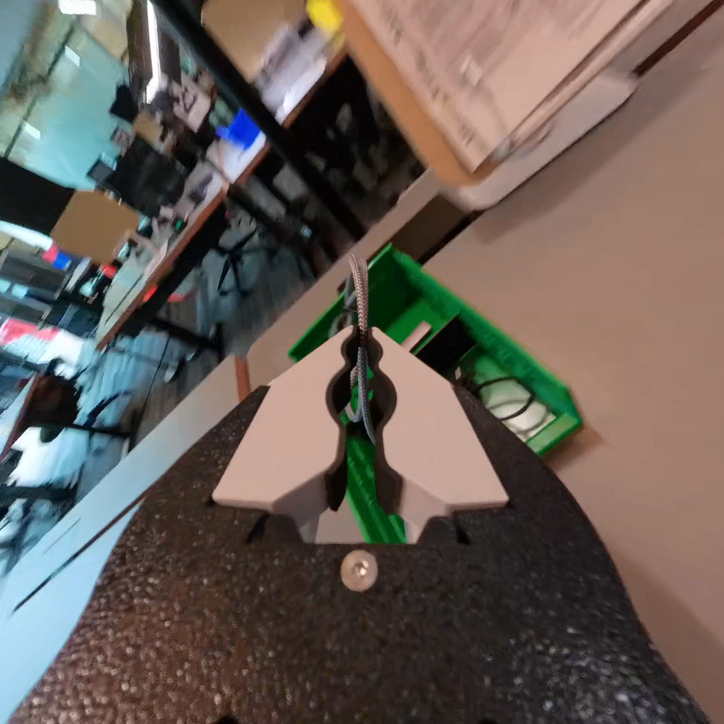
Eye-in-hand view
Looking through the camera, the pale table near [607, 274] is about 33 cm away.
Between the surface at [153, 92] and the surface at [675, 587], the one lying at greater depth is the surface at [153, 92].
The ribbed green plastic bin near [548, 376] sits 24 cm from the camera.
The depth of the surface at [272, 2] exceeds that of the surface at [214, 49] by 57 cm.
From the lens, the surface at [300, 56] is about 129 cm away.
